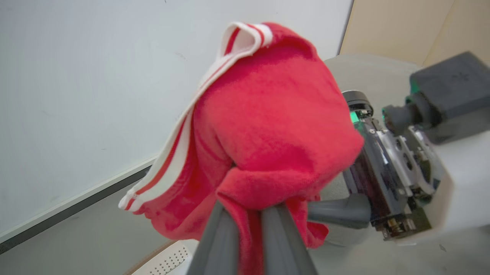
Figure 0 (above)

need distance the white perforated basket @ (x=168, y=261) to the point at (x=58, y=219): about 488 millimeters
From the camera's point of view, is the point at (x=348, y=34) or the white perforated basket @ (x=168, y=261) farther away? the point at (x=348, y=34)
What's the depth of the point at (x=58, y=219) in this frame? about 614 millimeters
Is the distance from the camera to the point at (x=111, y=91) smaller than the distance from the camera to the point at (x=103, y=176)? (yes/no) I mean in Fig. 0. yes
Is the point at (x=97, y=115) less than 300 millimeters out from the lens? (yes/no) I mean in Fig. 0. no
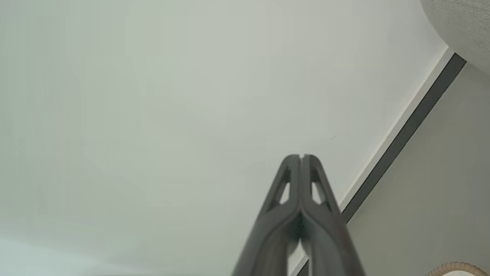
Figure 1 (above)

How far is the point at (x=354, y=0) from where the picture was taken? about 603 millimeters
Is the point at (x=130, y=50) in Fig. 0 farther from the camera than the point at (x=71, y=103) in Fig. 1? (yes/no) no
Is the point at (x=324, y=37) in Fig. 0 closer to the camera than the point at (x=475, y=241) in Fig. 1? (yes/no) no
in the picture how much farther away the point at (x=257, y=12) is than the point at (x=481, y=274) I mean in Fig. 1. about 313 millimeters
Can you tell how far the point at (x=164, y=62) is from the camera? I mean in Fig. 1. about 704 millimeters
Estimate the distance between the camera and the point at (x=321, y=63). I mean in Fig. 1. about 678 millimeters
